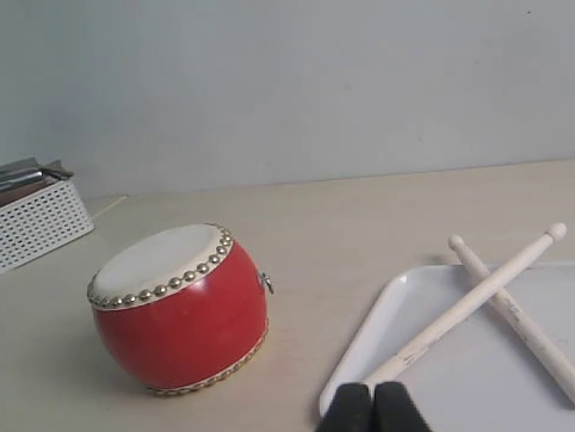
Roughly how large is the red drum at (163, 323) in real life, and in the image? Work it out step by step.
Actual size ≈ 13.1 cm
Edges: (118, 361), (247, 253)
Size in the image = √((247 − 118)² + (361 − 253)²) = 168 px
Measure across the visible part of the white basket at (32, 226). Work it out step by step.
Actual size ≈ 8.7 cm
Edges: (17, 201), (42, 254)
Size in the image = √((42 − 17)² + (254 − 201)²) = 59 px
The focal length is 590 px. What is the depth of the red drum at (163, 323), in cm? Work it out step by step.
Distance from the camera = focal length × actual size ÷ size in the image = 590 × 13.1 ÷ 168 = 46.0 cm
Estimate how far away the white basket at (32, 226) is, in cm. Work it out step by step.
Distance from the camera = focal length × actual size ÷ size in the image = 590 × 8.7 ÷ 59 = 87.0 cm
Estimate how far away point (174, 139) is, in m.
0.912
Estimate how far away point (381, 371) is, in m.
0.432
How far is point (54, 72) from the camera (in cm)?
93.4
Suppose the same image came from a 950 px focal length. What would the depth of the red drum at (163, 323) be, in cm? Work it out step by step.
Distance from the camera = focal length × actual size ÷ size in the image = 950 × 13.1 ÷ 168 = 74.1 cm
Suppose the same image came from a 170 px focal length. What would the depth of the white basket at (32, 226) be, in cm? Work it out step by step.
Distance from the camera = focal length × actual size ÷ size in the image = 170 × 8.7 ÷ 59 = 25.1 cm
